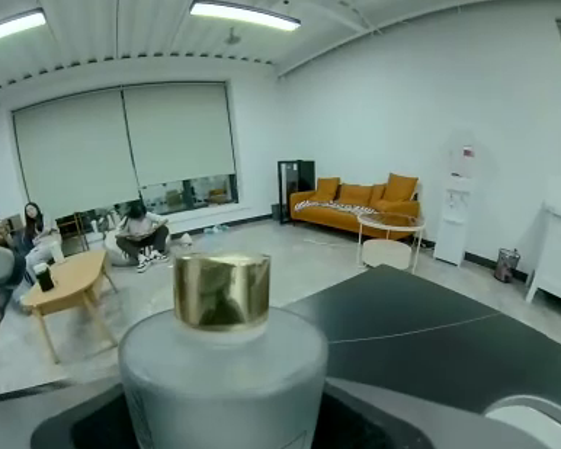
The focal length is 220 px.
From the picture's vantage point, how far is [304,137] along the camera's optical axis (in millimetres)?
4086

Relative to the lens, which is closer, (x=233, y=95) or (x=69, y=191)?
(x=69, y=191)

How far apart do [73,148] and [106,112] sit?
0.773 meters

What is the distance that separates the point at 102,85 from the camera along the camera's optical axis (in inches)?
96.74

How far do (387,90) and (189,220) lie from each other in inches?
138.21

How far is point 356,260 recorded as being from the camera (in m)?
2.334

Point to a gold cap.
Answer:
(224, 291)

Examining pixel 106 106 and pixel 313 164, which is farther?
pixel 313 164

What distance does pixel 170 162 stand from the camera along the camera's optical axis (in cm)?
343.0

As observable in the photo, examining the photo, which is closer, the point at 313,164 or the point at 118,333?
the point at 118,333

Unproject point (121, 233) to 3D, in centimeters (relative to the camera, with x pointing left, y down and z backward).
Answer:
(190.6, 3.6, -222.5)

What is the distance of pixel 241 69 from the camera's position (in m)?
3.755

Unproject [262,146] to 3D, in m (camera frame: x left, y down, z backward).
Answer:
(0.306, -1.493, -4.195)

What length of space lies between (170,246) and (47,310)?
2311 millimetres

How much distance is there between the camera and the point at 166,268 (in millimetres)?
2229

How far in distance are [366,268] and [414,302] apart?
2071 millimetres

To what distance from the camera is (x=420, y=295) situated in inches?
9.60

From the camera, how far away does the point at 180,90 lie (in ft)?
10.971

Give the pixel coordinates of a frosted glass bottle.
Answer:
[224, 404]
